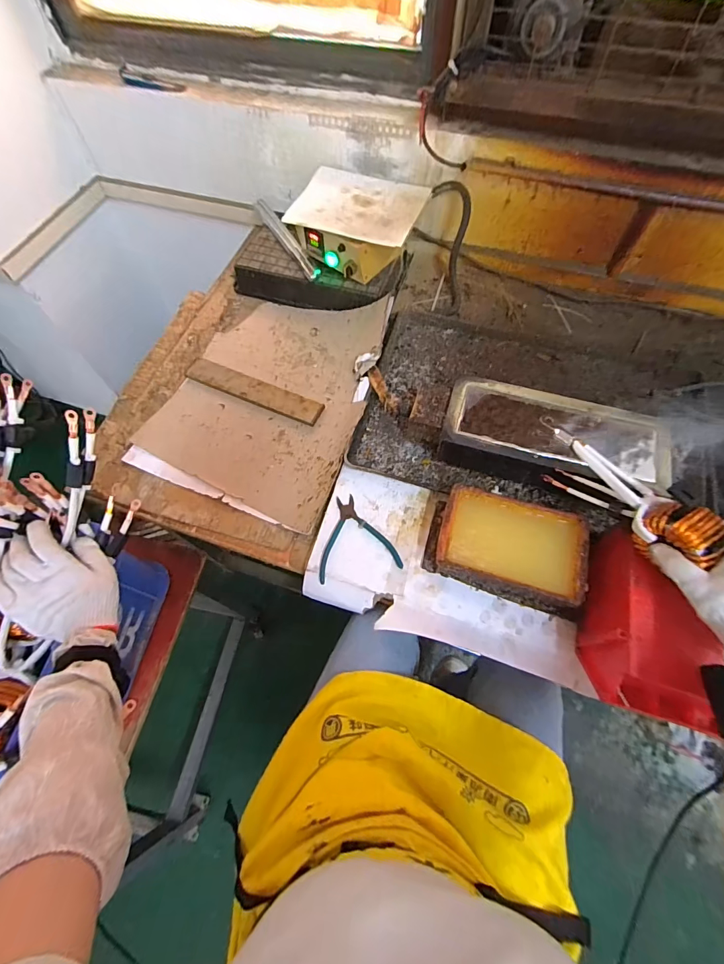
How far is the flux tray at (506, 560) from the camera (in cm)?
58.6
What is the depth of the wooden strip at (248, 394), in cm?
78.2
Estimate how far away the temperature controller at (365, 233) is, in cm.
83.9
